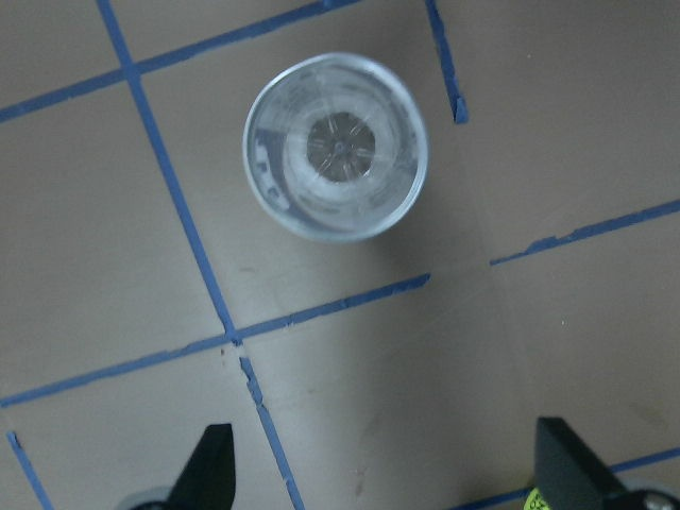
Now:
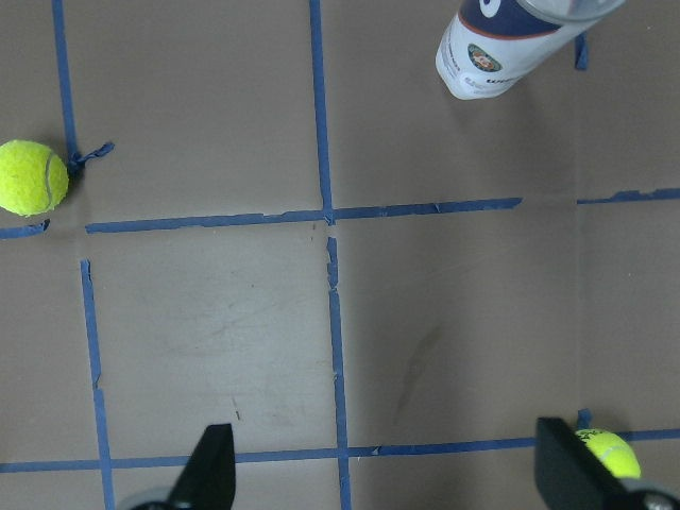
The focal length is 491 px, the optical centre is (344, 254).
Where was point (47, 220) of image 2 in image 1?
out of view
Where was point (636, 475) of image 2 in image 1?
hidden
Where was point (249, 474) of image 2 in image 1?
hidden
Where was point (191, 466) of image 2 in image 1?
on the gripper
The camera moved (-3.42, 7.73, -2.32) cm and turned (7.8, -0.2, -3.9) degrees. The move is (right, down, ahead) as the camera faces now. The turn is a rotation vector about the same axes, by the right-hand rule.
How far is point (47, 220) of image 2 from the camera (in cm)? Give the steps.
Match in image 1: out of view, so can't triangulate
Depth ≈ 47.6 cm
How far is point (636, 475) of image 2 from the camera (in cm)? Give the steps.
Match in image 1: hidden, so can't triangulate
Depth ≈ 44.7 cm
